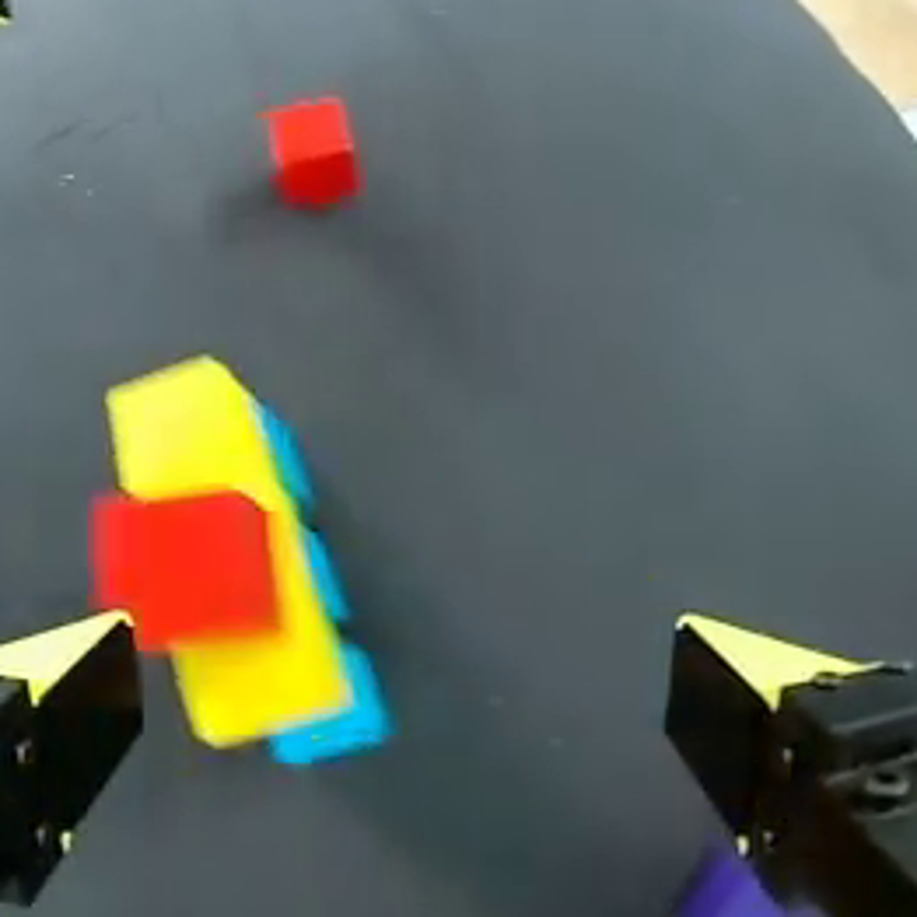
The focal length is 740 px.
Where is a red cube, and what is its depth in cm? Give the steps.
Position in the image: (316, 166)
Edges: (303, 102), (324, 208)
Size in pixels = sqrt((324 - 303)**2 + (208 - 102)**2) = 108 px
Physical size ~ 4.5 cm
Distance from the camera = focal length * physical size / size in pixels = 740 * 4.5 / 108 = 30.8 cm
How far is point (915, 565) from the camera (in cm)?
22.1
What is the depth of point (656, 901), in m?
0.187
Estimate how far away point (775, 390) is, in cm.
25.4
